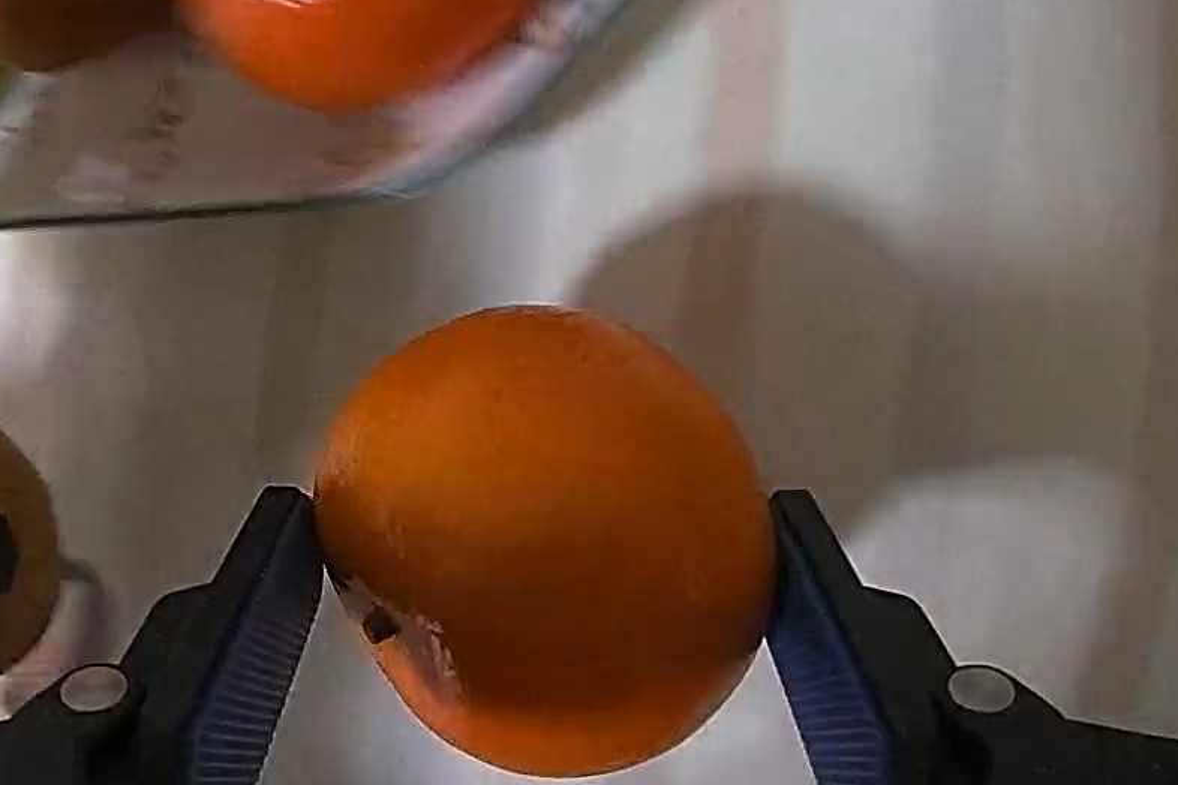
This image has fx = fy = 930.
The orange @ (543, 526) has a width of 0.051 m.
